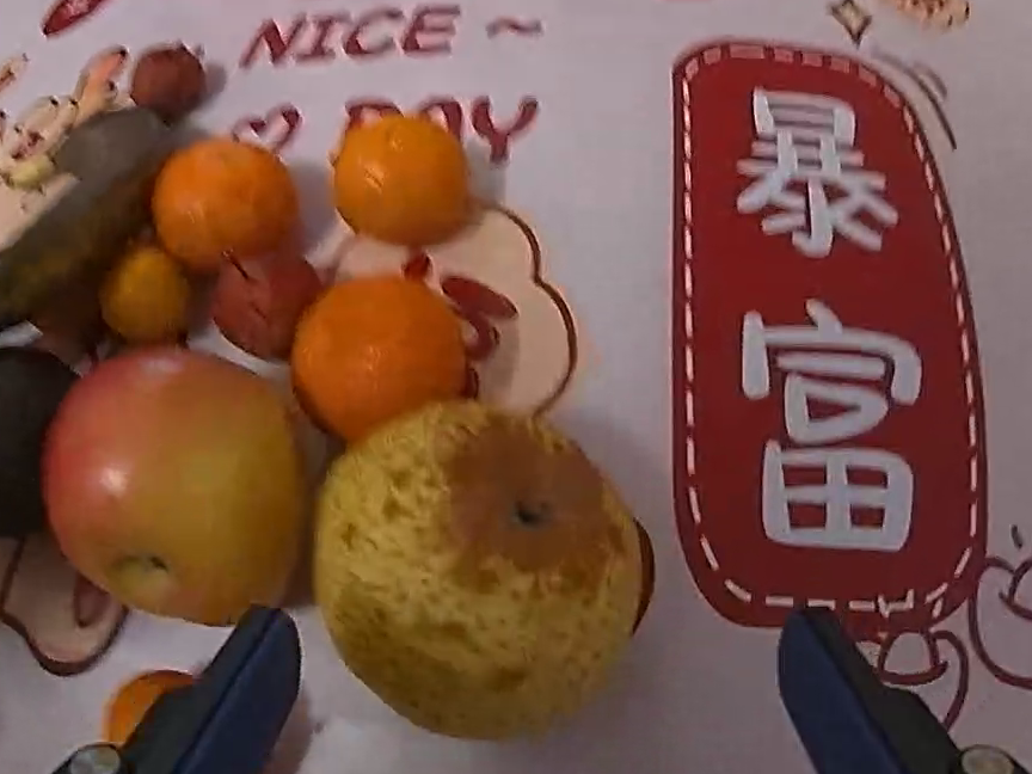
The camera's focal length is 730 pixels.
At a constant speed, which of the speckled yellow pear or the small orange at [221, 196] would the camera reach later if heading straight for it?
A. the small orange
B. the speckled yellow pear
A
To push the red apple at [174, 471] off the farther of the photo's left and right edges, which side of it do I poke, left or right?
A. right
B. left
B
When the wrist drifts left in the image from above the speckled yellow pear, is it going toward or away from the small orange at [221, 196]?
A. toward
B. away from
A
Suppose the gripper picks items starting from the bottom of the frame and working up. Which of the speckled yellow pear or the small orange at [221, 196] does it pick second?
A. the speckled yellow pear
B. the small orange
B
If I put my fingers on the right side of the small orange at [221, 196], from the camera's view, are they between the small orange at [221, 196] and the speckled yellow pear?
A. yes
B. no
A
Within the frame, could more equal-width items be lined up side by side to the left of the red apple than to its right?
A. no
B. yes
A
